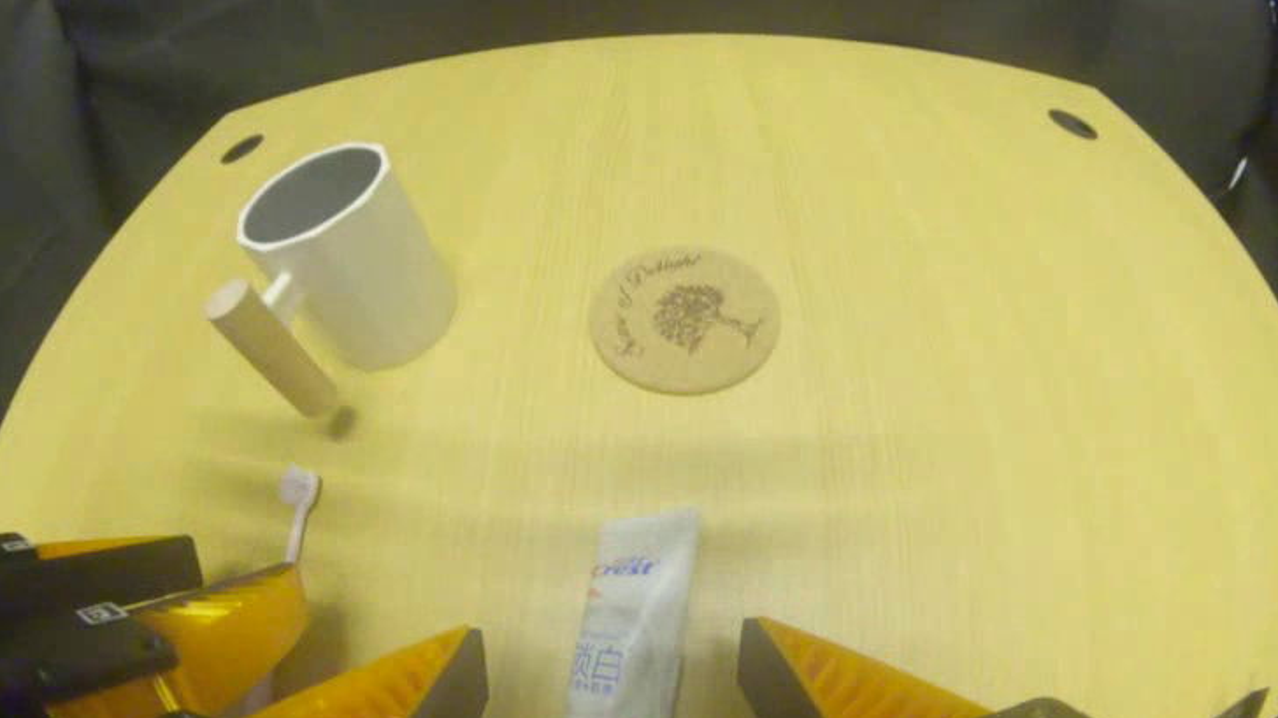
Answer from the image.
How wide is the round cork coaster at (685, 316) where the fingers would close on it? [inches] Around 3.5 inches.
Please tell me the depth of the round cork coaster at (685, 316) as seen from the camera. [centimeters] Around 25.5 centimeters.
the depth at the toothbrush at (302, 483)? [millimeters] Around 223 millimeters.
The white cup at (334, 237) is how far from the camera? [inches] Around 7.3 inches.
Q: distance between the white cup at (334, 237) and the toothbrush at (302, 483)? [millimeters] Around 124 millimeters.
